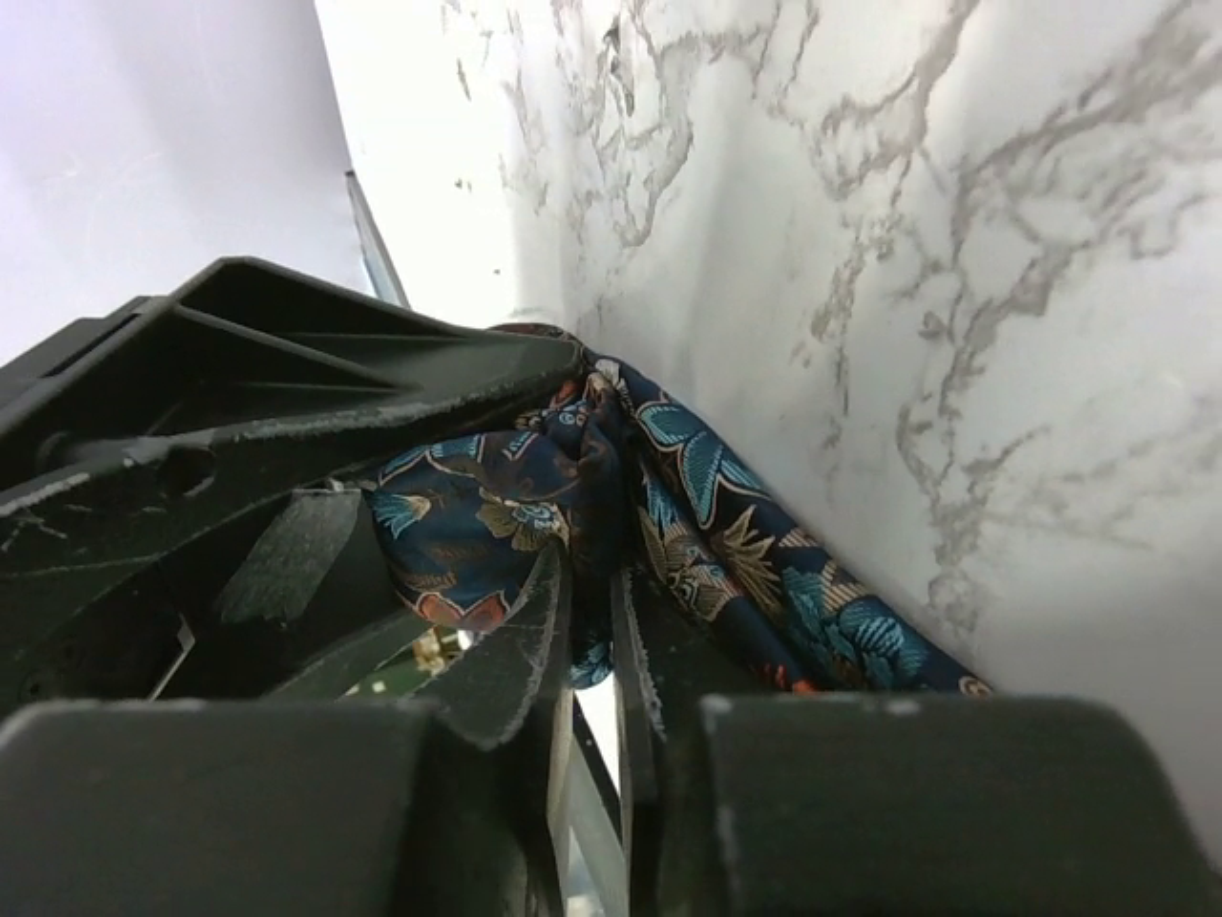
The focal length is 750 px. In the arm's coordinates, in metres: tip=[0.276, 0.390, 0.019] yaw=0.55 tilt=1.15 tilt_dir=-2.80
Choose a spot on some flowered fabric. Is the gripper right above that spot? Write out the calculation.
Flowered fabric: pixel (613, 472)
Where the gripper would land: (663, 541)
Error right in the picture ~ 0.002 m
Error up in the picture ~ 0.025 m
Picture right, in the arm's axes = (cos(yaw), sin(yaw)) = (cos(0.55), sin(0.55)) = (0.853, 0.523)
Picture up, in the arm's axes = (-sin(yaw), cos(yaw)) = (-0.523, 0.853)
Move = error right * picture right + error up * picture up = 0.002 * (0.853, 0.523) + 0.025 * (-0.523, 0.853) = (-0.011, 0.022) m
Goal = tip + move = (0.276, 0.390) + (-0.011, 0.022) = (0.265, 0.412) m
Distance to move = sqrt((-0.011)**2 + 0.022**2) = 0.025 m
Lined up (within 0.02 m)? 0.025 >= 0.02, so no
